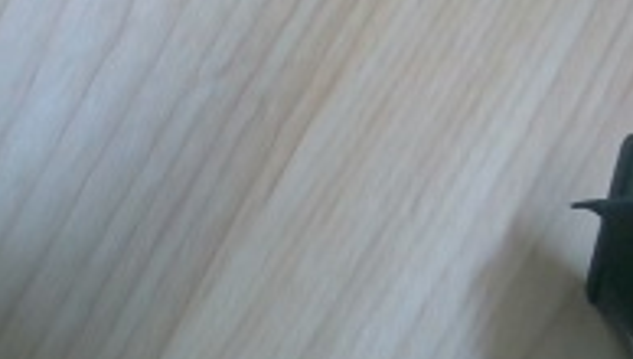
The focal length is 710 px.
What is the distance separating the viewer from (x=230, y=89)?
0.11 metres

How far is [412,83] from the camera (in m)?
0.11

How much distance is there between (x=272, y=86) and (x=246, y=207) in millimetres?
20

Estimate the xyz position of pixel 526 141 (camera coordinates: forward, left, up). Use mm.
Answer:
(111, -30, 6)

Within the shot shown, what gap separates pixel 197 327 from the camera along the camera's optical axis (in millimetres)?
91

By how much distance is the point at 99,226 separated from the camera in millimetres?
94

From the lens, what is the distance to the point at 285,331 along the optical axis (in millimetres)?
93

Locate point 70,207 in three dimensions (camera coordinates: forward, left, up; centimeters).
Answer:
(9.4, 3.4, -0.4)

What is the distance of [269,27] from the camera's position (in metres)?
0.11

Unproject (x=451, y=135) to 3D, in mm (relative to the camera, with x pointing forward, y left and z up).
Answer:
(110, -19, 7)

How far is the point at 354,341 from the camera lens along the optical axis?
9.5 cm

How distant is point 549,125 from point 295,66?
3.9 cm

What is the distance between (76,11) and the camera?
10.7 cm

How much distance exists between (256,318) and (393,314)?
18mm

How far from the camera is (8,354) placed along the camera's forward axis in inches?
3.36

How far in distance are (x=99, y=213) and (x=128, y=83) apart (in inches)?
0.84

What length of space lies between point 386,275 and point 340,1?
0.04 meters

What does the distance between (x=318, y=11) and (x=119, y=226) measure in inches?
1.87
